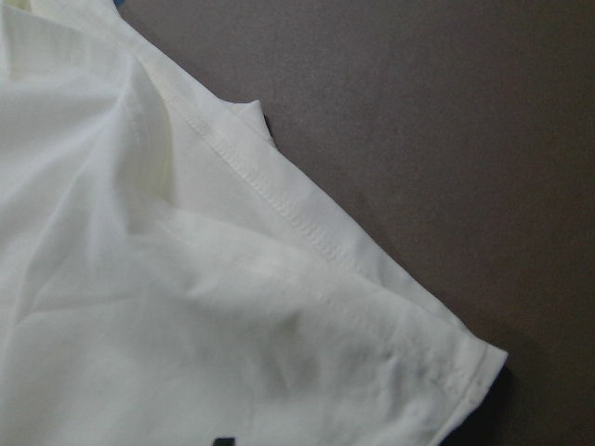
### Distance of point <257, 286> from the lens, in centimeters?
16.6 cm.

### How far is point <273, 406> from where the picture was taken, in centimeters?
16.1 cm.

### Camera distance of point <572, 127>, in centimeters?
16.8 cm.

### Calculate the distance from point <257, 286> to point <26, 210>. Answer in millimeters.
140 mm.

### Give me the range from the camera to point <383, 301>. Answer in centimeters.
15.8 cm.

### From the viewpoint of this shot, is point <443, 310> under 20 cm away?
Yes.

